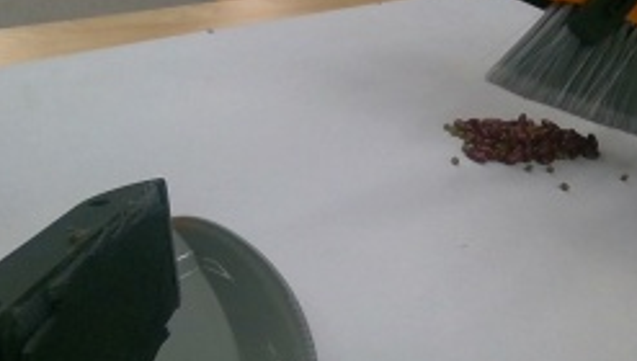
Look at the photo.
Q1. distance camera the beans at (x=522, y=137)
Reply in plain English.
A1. The z-distance from the camera to the beans at (x=522, y=137) is 377 mm.

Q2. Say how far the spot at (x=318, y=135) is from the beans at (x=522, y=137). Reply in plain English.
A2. The distance separating the spot at (x=318, y=135) and the beans at (x=522, y=137) is roughly 143 mm.

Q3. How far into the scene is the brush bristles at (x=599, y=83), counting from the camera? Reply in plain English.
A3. From the viewpoint of this photo, the brush bristles at (x=599, y=83) is 312 mm away.

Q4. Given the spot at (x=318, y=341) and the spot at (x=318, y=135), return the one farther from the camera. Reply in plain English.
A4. Seen from the camera, of the spot at (x=318, y=341) and the spot at (x=318, y=135) the further one is the spot at (x=318, y=135).

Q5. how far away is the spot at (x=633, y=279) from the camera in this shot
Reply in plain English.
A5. Relative to the camera, the spot at (x=633, y=279) sits at a depth of 272 mm.

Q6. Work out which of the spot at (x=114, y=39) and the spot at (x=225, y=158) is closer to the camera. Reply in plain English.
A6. Measured from the camera, the closer of the spot at (x=114, y=39) and the spot at (x=225, y=158) is the spot at (x=225, y=158).

